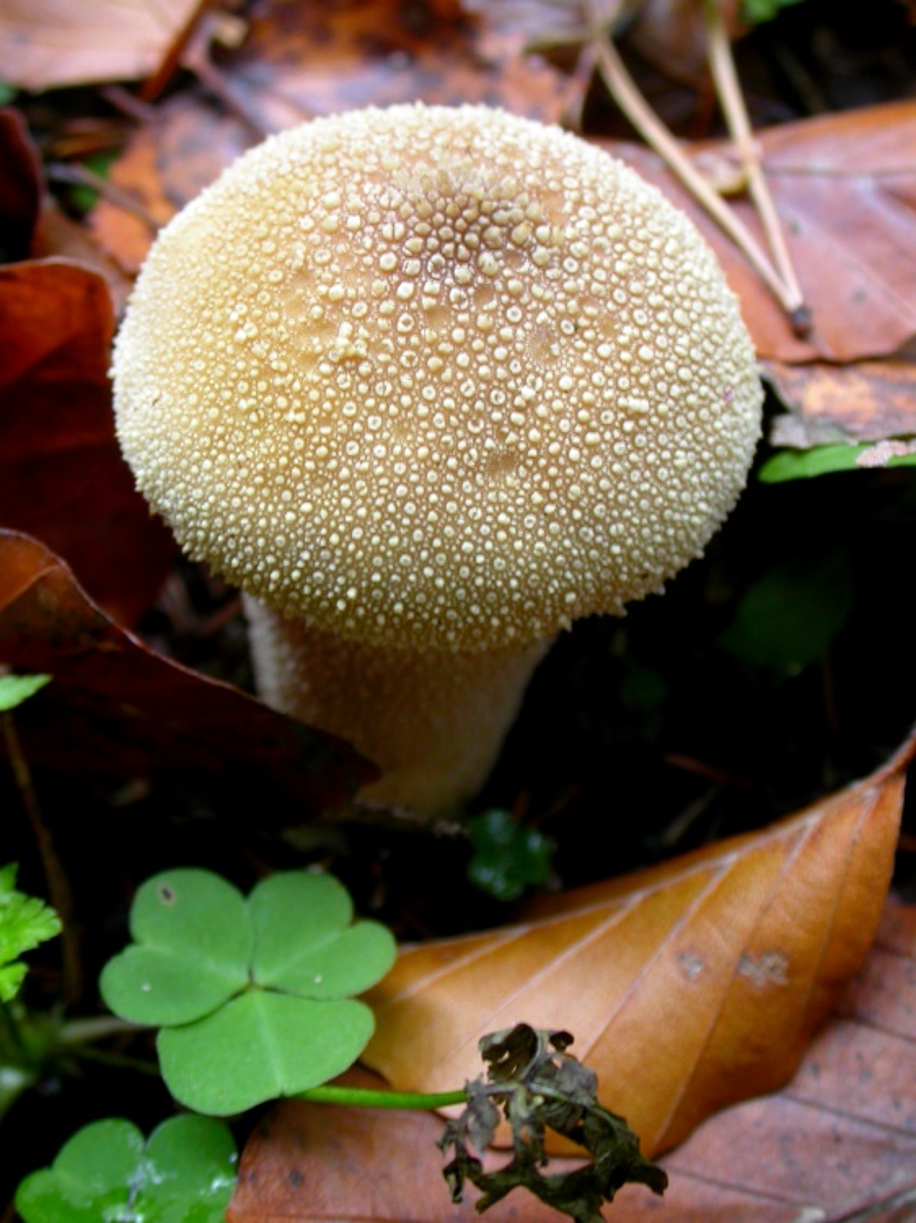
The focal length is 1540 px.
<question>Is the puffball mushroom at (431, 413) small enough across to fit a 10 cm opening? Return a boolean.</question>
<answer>true</answer>
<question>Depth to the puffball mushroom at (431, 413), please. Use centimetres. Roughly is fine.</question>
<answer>approx. 10 cm</answer>
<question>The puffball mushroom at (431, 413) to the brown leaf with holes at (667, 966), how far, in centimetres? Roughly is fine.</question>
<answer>approx. 5 cm</answer>
